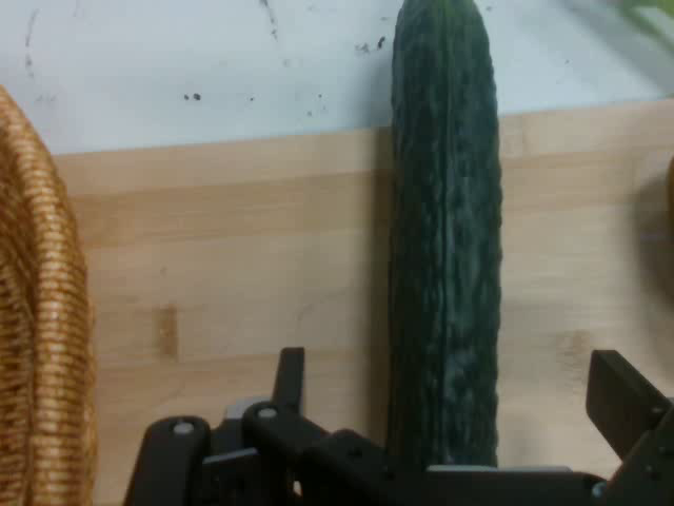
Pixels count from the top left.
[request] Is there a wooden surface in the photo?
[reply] Yes, there is a light wooden surface.
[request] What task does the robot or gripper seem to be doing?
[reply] Picking up a cucumber
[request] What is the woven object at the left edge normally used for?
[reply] It looks like a basket, which is normally used for holding or carrying things.
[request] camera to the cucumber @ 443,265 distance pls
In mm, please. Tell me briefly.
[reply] Somewhere near 200 mm.
